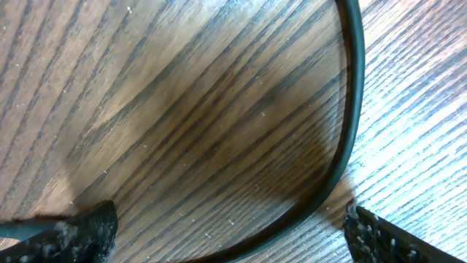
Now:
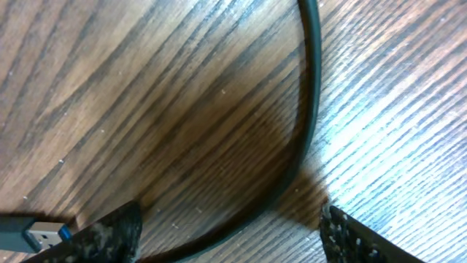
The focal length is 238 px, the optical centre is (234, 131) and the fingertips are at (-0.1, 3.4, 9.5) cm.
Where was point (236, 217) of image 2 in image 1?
[267, 230]
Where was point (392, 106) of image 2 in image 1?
[430, 132]
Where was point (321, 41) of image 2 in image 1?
[364, 67]
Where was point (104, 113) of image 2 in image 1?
[148, 130]
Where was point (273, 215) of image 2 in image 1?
[303, 230]
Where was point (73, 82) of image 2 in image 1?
[120, 100]
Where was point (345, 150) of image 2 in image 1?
[379, 172]
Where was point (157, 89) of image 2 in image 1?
[199, 109]
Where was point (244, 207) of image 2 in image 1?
[275, 221]
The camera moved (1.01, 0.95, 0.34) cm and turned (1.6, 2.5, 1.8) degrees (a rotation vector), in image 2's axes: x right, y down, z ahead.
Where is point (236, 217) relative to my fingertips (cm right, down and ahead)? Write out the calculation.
In image 1: (267, 230)
Lens distortion: small
Without the rotation = (267, 230) rotated by (-1.6, -2.5, -1.8) degrees = (260, 236)
Disparity in x = 260 - 236 = 24 px
Pixels from centre = 260 - 234 = 26 px
Depth = (focal length * move right - pixels from centre * move ahead) / disparity = (238 * 1.01 - 26 * 0.34) / 24 = (240.38 - 8.84) / 24 = 231.54 / 24 = 9.6 cm
Right of the camera = (x - centre x) * depth / focal length = (236 - 234) * 9.6 / 238 = 0.1 cm
Down from the camera = (y - centre y) * depth / focal length = (217 - 131) * 9.6 / 238 = 3.5 cm
Offset = (right, down, depth) - fingertips = (0.1, 3.5, 9.6) - (-0.1, 3.4, 9.5) = (0.2, 0.1, 0.1) cm
Between the fingers? yes
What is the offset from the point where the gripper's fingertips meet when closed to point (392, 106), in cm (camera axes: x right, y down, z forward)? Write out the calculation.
In image 1: (430, 132)
Lens distortion: small
Without the rotation = (430, 132) rotated by (-1.6, -2.5, -1.8) degrees = (413, 133)
Disparity in y = 133 - 106 = 27 px
Pixels from centre = 133 - 131 = 2 px
Depth = (focal length * move down - pixels from centre * move ahead) / disparity = (238 * 0.95 - 2 * 0.34) / 27 = (226.1 - 0.68) / 27 = 225.42 / 27 = 8.3 cm
Right of the camera = (x - centre x) * depth / focal length = (392 - 234) * 8.3 / 238 = 5.5 cm
Down from the camera = (y - centre y) * depth / focal length = (106 - 131) * 8.3 / 238 = -0.9 cm
Offset = (right, down, depth) - fingertips = (5.5, -0.9, 8.3) - (-0.1, 3.4, 9.5) = (5.6, -4.3, -1.2) cm
Between the fingers? no
